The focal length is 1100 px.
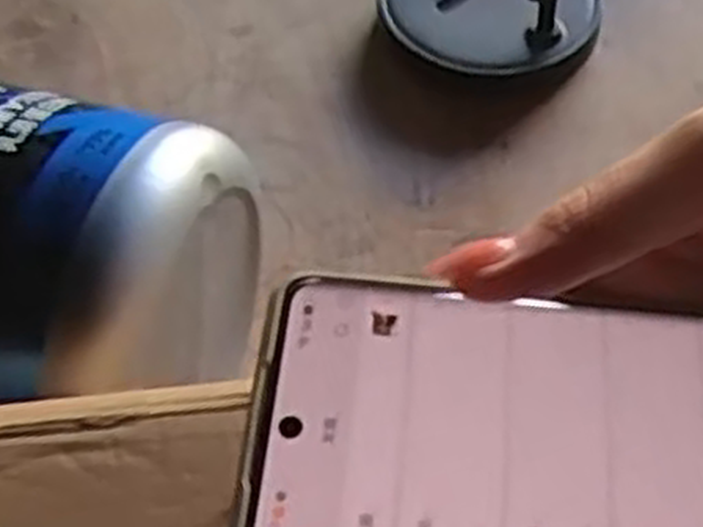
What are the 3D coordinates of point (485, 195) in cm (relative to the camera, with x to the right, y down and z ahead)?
(9.1, -4.6, 73.5)

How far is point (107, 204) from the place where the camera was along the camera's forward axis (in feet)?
1.561

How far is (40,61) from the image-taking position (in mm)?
830

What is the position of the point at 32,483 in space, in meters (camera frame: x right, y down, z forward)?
(-0.108, 0.075, 0.394)

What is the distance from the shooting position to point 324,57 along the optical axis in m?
0.795

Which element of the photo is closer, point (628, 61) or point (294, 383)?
point (294, 383)

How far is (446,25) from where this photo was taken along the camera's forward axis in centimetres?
78.4

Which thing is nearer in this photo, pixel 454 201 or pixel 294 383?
pixel 294 383

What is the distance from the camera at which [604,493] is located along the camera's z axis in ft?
0.714

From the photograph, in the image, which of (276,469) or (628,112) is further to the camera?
(628,112)

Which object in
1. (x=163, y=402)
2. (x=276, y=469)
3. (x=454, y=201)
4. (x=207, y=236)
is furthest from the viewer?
(x=454, y=201)

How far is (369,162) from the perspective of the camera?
29.40 inches

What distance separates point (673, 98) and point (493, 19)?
0.470ft

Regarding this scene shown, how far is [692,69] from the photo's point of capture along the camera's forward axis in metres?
0.790

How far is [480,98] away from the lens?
0.760 metres

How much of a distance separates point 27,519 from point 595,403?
232mm

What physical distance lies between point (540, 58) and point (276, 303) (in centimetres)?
56.0

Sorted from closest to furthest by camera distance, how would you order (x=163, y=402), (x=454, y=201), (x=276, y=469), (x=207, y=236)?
(x=276, y=469), (x=163, y=402), (x=207, y=236), (x=454, y=201)

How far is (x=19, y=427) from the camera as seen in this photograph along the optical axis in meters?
0.406

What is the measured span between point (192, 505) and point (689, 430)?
0.210 meters

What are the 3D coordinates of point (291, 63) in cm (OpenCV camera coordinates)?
(-4.3, -14.5, 79.1)

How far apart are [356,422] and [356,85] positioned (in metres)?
0.573

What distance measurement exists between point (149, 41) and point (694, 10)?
1.368 ft
